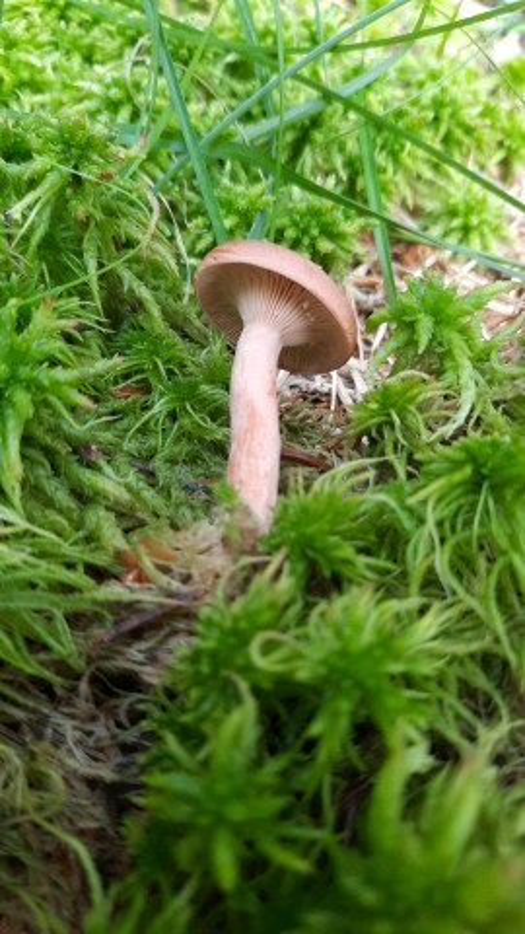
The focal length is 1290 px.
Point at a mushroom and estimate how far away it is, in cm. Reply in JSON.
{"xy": [265, 345], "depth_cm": 28.8}
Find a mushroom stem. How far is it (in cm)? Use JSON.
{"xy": [255, 421], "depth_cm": 27.6}
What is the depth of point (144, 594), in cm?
24.9
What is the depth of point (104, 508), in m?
0.268
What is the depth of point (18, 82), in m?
0.339
